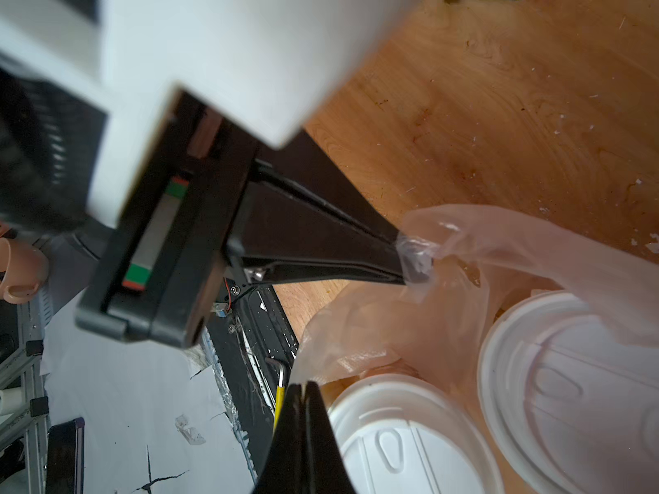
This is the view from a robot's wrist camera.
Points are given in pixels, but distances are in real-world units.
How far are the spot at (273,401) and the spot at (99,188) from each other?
35.0 cm.
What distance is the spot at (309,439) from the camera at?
7.0 cm.
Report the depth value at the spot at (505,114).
33.7 cm.
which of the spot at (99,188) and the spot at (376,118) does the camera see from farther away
The spot at (376,118).
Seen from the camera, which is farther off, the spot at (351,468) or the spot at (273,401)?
The spot at (273,401).
